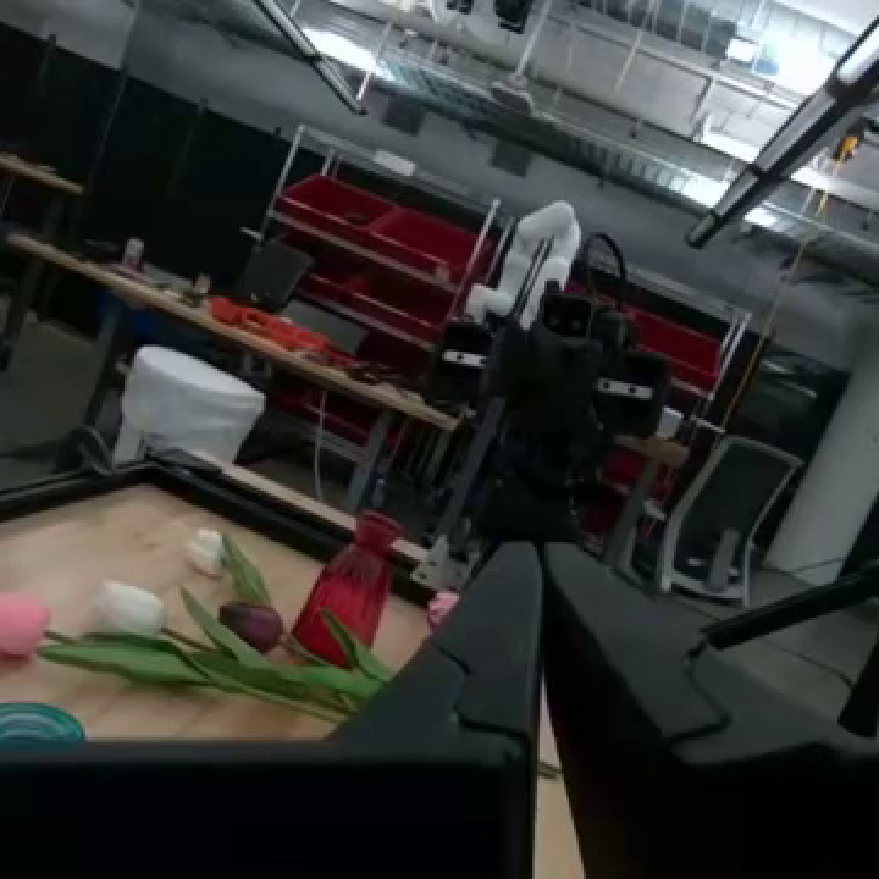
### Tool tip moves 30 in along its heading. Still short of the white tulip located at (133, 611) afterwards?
No

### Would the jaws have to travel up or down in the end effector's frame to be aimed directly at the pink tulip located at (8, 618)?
down

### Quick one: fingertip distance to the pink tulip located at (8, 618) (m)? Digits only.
0.428

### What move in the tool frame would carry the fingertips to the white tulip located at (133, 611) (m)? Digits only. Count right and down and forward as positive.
[-0.215, 0.200, 0.314]

